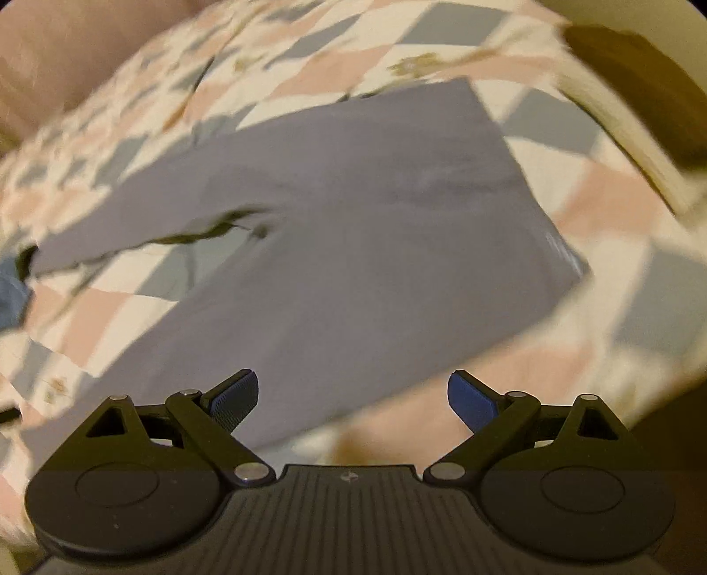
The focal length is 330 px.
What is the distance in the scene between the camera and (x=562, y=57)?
1.003 ft

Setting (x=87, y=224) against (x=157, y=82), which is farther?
(x=157, y=82)

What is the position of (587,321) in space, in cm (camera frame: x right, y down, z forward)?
(20.6, 2.0, 23.2)

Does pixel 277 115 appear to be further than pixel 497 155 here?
Yes

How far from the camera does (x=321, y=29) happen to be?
0.507 meters

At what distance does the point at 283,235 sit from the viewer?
0.314 metres

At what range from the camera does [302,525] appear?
0.043m

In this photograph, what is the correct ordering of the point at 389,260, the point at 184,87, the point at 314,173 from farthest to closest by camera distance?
the point at 184,87, the point at 314,173, the point at 389,260

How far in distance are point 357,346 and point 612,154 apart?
402 mm

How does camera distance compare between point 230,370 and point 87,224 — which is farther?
point 87,224

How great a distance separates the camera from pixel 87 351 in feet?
1.188

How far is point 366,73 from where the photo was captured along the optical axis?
431 mm

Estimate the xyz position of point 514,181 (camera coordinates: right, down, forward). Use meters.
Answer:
(0.173, -0.124, 0.302)

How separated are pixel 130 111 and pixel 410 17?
68.7 centimetres

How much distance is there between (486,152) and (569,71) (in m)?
0.229

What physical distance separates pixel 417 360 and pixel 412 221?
0.407ft

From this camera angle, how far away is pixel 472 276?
0.861ft

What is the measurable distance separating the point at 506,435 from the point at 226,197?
386mm

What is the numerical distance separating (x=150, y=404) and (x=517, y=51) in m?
0.729

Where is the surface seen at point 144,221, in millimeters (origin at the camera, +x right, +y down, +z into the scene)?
(-305, -114, 412)

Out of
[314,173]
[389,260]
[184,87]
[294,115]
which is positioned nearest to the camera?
[389,260]

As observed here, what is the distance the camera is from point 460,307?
0.257 meters

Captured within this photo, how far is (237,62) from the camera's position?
0.539 metres
